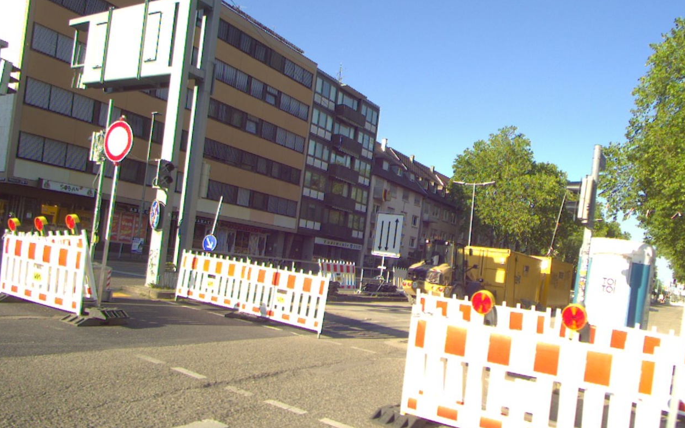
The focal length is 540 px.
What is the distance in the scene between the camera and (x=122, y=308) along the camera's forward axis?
10.1 meters

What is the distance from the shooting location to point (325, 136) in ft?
173

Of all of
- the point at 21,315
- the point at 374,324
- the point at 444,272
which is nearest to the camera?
the point at 21,315

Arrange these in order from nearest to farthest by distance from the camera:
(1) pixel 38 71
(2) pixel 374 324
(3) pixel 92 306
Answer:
(3) pixel 92 306 < (2) pixel 374 324 < (1) pixel 38 71

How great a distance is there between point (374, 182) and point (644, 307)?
169 feet

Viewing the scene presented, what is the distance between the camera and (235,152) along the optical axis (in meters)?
43.4

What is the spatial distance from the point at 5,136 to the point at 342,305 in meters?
23.8

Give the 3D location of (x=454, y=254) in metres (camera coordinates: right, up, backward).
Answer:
(4.07, -1.43, -19.34)

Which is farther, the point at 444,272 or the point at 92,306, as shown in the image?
the point at 444,272

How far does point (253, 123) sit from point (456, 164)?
3553cm

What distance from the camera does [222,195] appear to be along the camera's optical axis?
42.4 metres

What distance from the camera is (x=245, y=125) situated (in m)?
43.9

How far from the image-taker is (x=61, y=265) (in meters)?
8.53

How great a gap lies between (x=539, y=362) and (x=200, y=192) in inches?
423

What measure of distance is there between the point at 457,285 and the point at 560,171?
61.9 metres

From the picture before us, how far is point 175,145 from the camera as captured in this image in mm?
12873

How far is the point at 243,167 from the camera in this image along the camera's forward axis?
1792 inches

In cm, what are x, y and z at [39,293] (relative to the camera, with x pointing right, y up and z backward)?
(-471, -122, -886)

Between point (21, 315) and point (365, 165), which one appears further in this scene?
point (365, 165)

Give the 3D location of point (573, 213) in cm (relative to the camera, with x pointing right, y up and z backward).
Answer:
(3371, 20, -7638)

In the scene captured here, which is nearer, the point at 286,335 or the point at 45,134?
the point at 286,335

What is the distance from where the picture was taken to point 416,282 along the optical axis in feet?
61.7

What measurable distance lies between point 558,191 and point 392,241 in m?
57.1
